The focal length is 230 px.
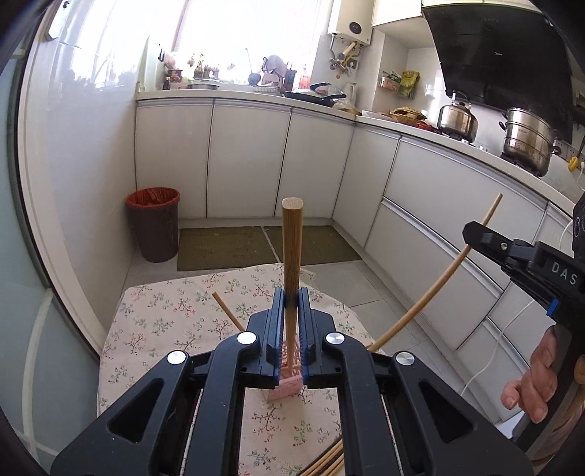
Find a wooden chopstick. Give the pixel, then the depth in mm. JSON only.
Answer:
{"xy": [291, 256], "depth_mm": 92}

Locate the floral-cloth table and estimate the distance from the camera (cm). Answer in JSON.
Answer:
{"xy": [164, 311], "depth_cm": 44.1}

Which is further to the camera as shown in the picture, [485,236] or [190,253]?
[190,253]

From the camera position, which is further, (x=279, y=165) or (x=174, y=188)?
(x=279, y=165)

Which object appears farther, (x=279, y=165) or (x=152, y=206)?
(x=279, y=165)

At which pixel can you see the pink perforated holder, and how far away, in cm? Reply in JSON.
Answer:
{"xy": [287, 385], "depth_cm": 29.4}

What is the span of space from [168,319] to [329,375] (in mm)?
480

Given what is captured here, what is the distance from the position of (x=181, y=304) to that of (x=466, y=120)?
4.394 ft

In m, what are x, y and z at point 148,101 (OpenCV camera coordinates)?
(-0.676, -0.647, 0.752)

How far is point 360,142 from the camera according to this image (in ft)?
3.799

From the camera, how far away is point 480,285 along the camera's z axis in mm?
568

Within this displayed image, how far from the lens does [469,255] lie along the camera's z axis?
619 millimetres

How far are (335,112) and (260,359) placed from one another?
1.288 metres

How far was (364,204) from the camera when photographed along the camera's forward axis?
3.868 ft

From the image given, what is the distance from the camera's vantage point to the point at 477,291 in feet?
1.892

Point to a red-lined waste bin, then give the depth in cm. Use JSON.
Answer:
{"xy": [155, 223], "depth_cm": 83.5}

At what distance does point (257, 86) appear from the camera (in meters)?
1.302

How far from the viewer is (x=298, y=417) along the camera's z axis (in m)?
0.306

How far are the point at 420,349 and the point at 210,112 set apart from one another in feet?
4.646

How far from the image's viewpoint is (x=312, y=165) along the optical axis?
1.241 meters

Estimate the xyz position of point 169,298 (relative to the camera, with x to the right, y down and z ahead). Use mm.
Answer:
(-299, 142, 475)
